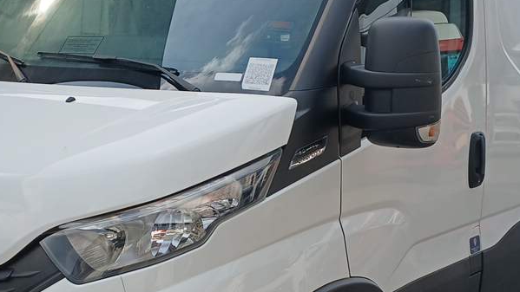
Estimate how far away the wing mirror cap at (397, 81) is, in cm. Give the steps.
Endpoints: (390, 17), (390, 146)
Real size ≈ 36.8 cm
Size in pixels = 146 - 17 = 129 px
Focal length ≈ 940 px
Depth = focal length × real size / size in pixels = 940 × 36.8 / 129 = 268.2 cm
